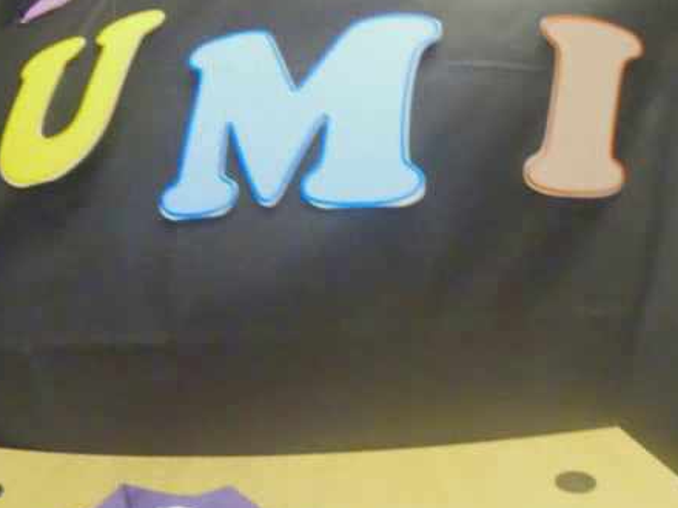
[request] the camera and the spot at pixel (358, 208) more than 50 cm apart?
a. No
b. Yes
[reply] b
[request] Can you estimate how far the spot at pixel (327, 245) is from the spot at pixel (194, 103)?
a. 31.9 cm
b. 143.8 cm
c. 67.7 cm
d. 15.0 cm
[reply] a
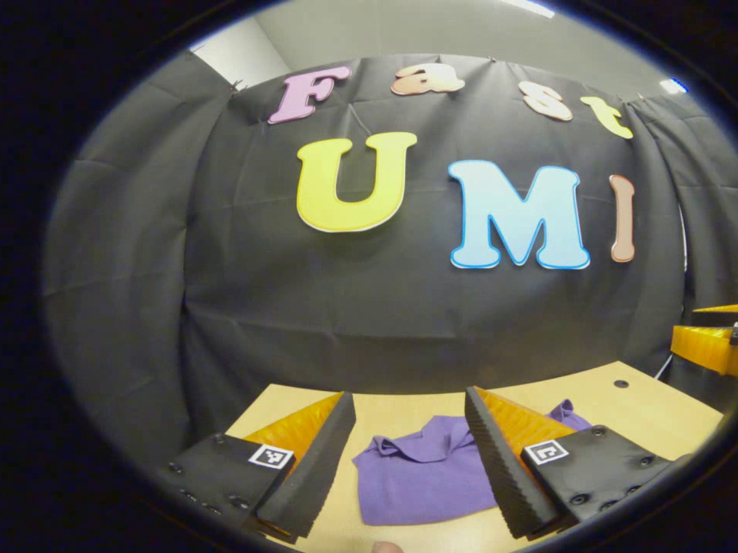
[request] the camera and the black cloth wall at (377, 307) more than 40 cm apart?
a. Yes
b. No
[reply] a
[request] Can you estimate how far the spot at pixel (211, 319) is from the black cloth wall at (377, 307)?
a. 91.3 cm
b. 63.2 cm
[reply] b
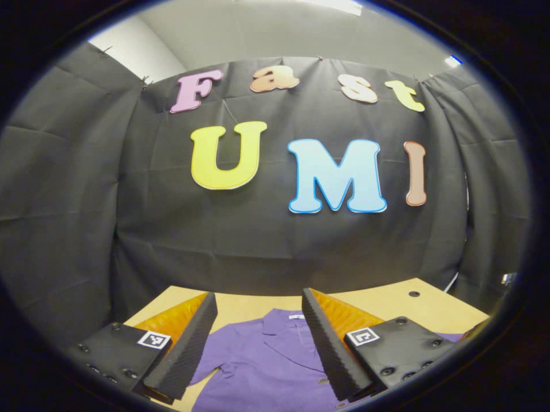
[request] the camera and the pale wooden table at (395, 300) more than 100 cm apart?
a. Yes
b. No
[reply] b
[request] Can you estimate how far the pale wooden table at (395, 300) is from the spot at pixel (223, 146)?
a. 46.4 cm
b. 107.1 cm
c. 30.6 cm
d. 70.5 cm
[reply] b
